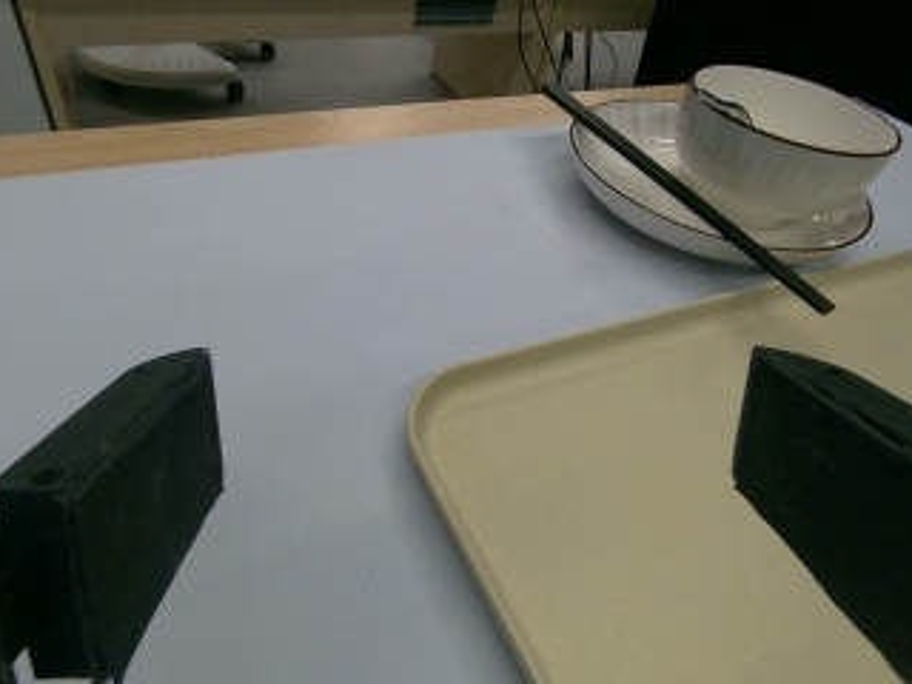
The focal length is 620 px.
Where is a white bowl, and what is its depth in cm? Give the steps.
Position in the image: (785, 146)
Edges: (678, 122), (867, 185)
Apparent span = √((867 - 678)² + (185 - 122)²) = 199 px
Actual span ≈ 10.2 cm
Depth = focal length × actual span / apparent span = 620 × 10.2 / 199 = 31.8 cm
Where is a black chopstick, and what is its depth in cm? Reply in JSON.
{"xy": [688, 200], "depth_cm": 32.7}
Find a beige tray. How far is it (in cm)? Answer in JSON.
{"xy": [645, 585], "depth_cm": 20.3}
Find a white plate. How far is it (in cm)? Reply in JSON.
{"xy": [654, 118], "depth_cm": 43.7}
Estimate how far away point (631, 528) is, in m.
0.22
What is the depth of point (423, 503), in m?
0.22
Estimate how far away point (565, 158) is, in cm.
42.6
